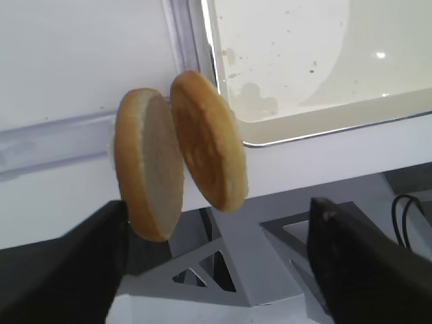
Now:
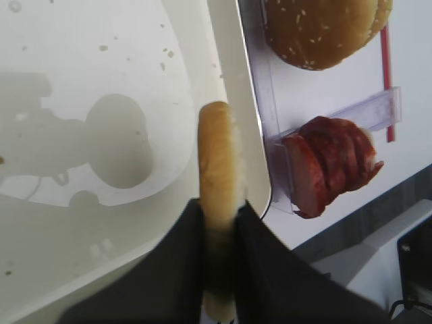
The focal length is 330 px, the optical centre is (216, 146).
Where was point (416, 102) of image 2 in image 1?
out of view
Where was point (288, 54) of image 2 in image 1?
out of view
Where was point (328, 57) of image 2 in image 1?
out of view
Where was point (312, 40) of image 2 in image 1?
out of view
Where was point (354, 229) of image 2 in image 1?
out of view
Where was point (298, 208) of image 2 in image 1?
out of view
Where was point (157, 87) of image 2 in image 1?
out of view
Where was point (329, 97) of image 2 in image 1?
out of view
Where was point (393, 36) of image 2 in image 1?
out of view
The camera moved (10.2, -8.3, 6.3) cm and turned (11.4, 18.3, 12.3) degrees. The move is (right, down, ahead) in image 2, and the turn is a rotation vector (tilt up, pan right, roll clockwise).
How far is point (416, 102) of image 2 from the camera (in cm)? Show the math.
Match in image 1: out of view, so can't triangulate
Estimated depth ≈ 36.9 cm
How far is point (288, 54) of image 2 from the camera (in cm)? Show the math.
Match in image 1: out of view, so can't triangulate
Estimated depth ≈ 22.0 cm
